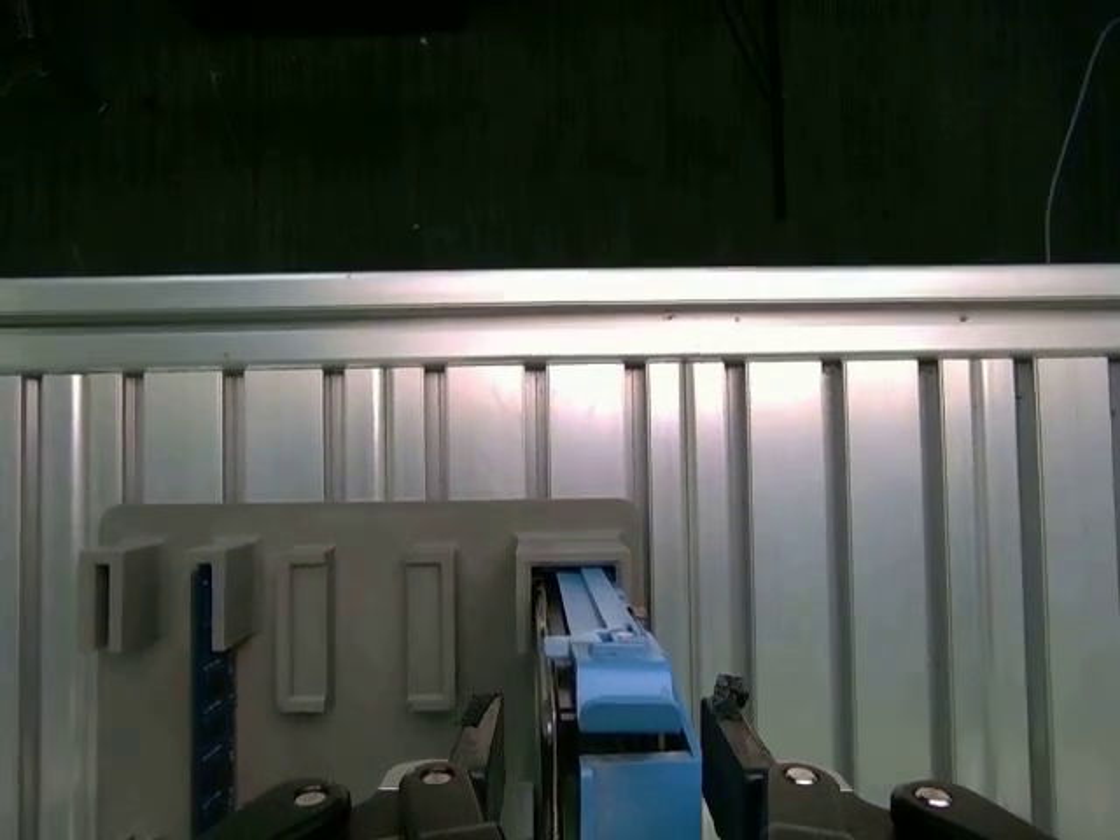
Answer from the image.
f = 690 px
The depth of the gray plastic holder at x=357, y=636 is 25.8 centimeters.
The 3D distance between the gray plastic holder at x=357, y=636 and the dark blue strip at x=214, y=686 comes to 5.1 centimeters.
